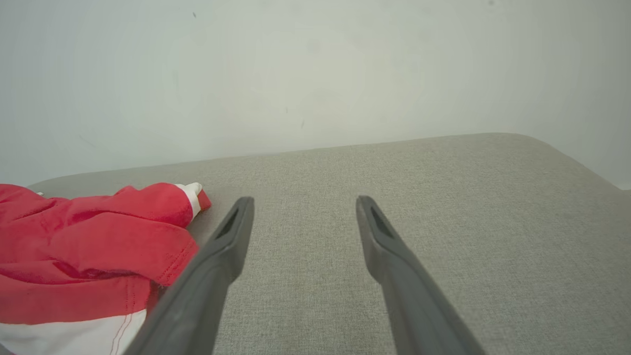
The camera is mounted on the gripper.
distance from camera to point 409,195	309 millimetres
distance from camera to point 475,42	490 millimetres
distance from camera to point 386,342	186 millimetres
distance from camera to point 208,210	316 millimetres
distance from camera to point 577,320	183 millimetres
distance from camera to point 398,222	272 millimetres
